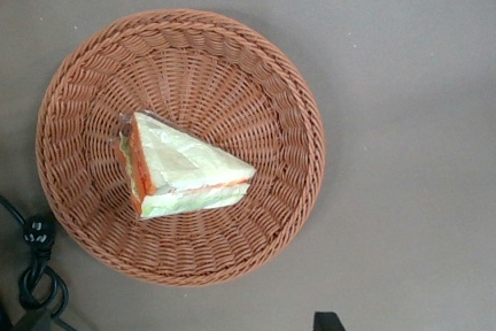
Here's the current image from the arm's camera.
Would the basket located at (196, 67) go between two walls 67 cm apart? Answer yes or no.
yes
